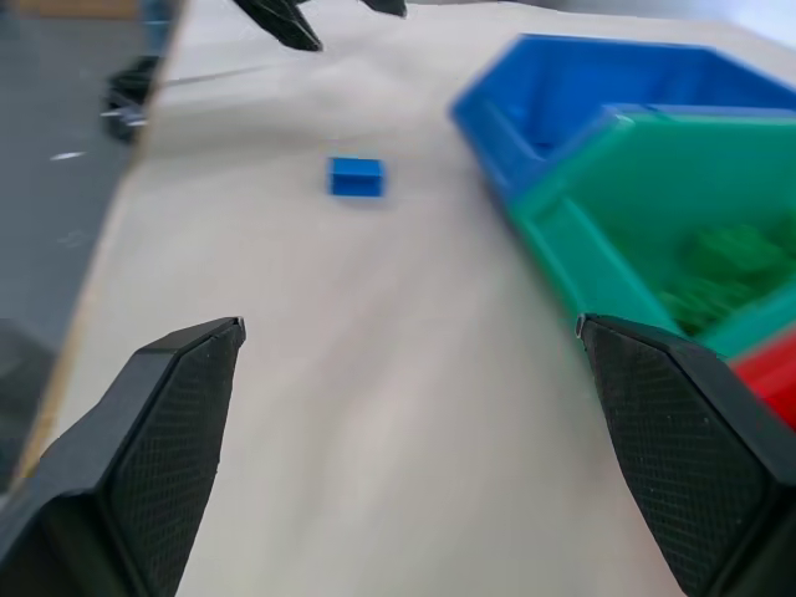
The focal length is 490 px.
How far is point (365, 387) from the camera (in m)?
0.188
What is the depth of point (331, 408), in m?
0.179
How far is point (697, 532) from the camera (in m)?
0.065
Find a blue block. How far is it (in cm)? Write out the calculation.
Pixel: (355, 177)
Edges: (328, 177), (383, 177)
Size in pixels = 383 − 328 = 55 px
True size ≈ 3.1 cm
Distance from the camera = focal length × true size / size in pixels = 490 × 3.1 / 55 = 27.6 cm
